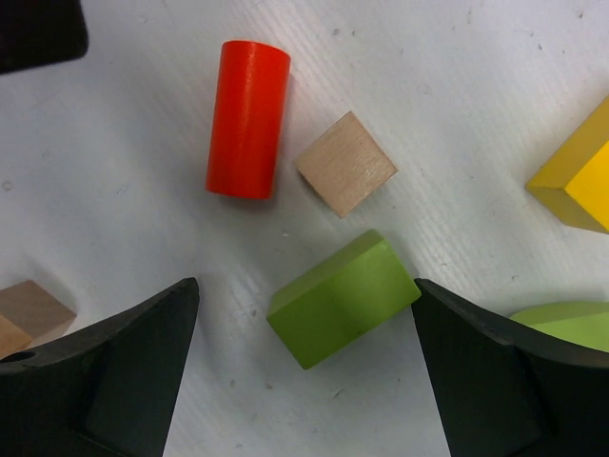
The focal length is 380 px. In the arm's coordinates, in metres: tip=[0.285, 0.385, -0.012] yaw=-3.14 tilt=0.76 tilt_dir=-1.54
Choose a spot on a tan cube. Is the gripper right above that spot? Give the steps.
Tan cube: at (344, 165)
Where the gripper would land: (308, 279)
Error right in the picture ~ 0.013 m
Error up in the picture ~ 0.044 m
Picture right, in the arm's axes = (cos(yaw), sin(yaw)) = (cos(-3.14), sin(-3.14)) = (-1.000, -0.002)
Picture up, in the arm's axes = (-sin(yaw), cos(yaw)) = (0.002, -1.000)
Move = error right * picture right + error up * picture up = 0.013 * (-1.000, -0.002) + 0.044 * (0.002, -1.000) = (-0.013, -0.044) m
Goal = tip + move = (0.285, 0.385) + (-0.013, -0.044) = (0.272, 0.341) m
Distance to move = sqrt((-0.013)**2 + (-0.044)**2) = 0.046 m
Lined up (within 0.02 m)? 0.046 >= 0.02, so no
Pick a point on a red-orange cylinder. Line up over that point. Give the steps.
Red-orange cylinder: at (248, 118)
Where the gripper would land: (308, 279)
Error right in the picture ~ -0.019 m
Error up in the picture ~ 0.059 m
Picture right, in the arm's axes = (cos(yaw), sin(yaw)) = (cos(-3.14), sin(-3.14)) = (-1.000, -0.002)
Picture up, in the arm's axes = (-sin(yaw), cos(yaw)) = (0.002, -1.000)
Move = error right * picture right + error up * picture up = -0.019 * (-1.000, -0.002) + 0.059 * (0.002, -1.000) = (0.019, -0.059) m
Goal = tip + move = (0.285, 0.385) + (0.019, -0.059) = (0.304, 0.326) m
Distance to move = sqrt(0.019**2 + (-0.059)**2) = 0.062 m
Already lined up (within 0.02 m)? 0.062 >= 0.02, so no
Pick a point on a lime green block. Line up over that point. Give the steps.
Lime green block: at (343, 298)
Where the gripper would land: (308, 279)
Error right in the picture ~ 0.013 m
Error up in the picture ~ -0.001 m
Picture right, in the arm's axes = (cos(yaw), sin(yaw)) = (cos(-3.14), sin(-3.14)) = (-1.000, -0.002)
Picture up, in the arm's axes = (-sin(yaw), cos(yaw)) = (0.002, -1.000)
Move = error right * picture right + error up * picture up = 0.013 * (-1.000, -0.002) + (-0.001) * (0.002, -1.000) = (-0.013, 0.001) m
Goal = tip + move = (0.285, 0.385) + (-0.013, 0.001) = (0.272, 0.386) m
Distance to move = sqrt((-0.013)**2 + 0.001**2) = 0.013 m
Already lined up (within 0.02 m)? 0.013 < 0.02, so yes
